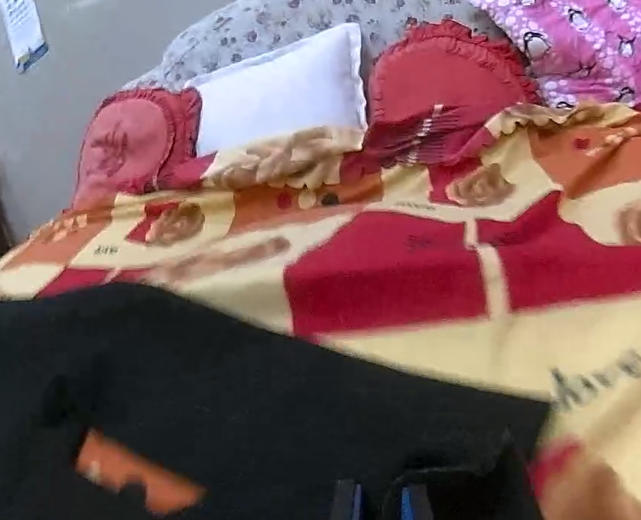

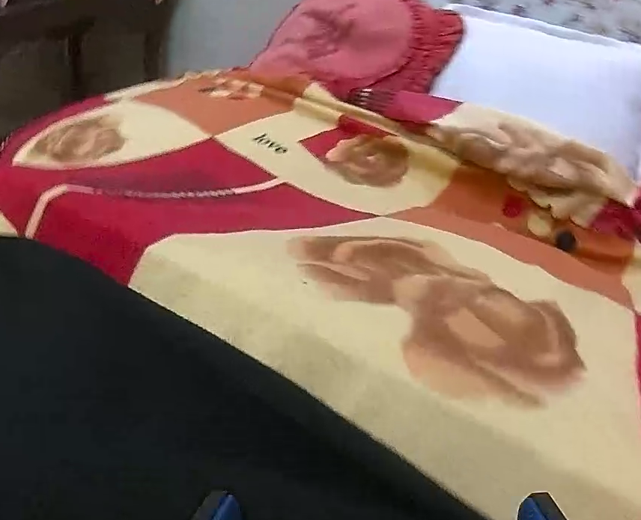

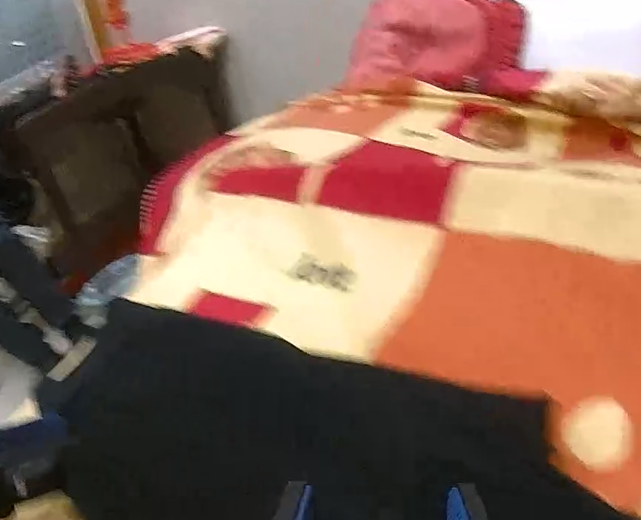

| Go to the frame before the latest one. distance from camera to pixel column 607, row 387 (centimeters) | 18.2 |
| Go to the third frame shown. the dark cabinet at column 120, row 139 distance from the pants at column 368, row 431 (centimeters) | 256.8 |
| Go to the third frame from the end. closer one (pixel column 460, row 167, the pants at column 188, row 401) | pants at column 188, row 401 |
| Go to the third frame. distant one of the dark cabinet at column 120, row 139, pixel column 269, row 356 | dark cabinet at column 120, row 139 |
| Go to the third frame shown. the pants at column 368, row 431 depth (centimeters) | 16.9 |
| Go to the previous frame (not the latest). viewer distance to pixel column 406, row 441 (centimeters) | 14.4 |
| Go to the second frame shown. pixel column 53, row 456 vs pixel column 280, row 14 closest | pixel column 53, row 456 |
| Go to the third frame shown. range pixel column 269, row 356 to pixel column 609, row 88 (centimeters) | 65.3 |
